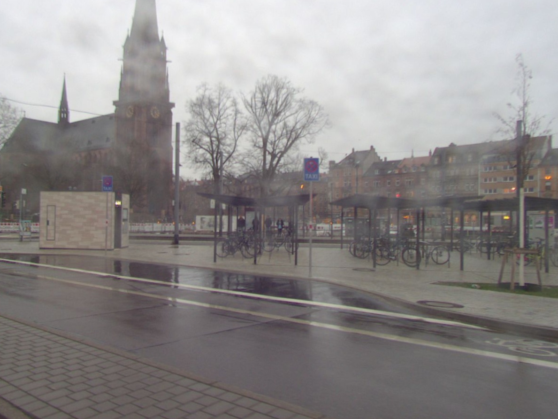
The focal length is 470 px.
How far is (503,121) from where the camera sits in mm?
12988

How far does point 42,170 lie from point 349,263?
190ft

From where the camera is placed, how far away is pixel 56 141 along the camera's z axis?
71242 mm

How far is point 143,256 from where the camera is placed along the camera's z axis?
19.7 m

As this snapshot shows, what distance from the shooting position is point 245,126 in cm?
6871

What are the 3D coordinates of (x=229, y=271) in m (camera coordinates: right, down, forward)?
(-1.53, 1.81, 14.05)

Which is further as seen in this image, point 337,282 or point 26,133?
point 26,133

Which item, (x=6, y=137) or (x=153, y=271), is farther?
(x=6, y=137)

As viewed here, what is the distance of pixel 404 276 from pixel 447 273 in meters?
1.99

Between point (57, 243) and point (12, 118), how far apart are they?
49147 mm

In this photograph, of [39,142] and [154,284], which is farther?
[39,142]

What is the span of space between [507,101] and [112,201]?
14.2m

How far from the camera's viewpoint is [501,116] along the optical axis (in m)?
13.4

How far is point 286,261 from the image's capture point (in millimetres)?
18826

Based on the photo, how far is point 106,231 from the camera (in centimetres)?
2194

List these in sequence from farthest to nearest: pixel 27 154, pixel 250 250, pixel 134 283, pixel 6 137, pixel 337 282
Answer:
pixel 27 154
pixel 6 137
pixel 250 250
pixel 337 282
pixel 134 283

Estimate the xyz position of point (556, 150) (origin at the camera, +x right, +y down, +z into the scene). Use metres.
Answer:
(6.66, -1.40, 12.18)

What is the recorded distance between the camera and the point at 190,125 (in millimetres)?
65784

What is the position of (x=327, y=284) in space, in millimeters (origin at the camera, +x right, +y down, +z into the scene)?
(1179, 1815, 11883)

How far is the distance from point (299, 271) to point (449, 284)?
4293mm

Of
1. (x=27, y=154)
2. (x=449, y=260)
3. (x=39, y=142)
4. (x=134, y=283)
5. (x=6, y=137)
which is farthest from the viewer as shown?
(x=39, y=142)

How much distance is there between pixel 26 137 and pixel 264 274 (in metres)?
61.7

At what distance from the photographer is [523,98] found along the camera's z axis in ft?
42.5
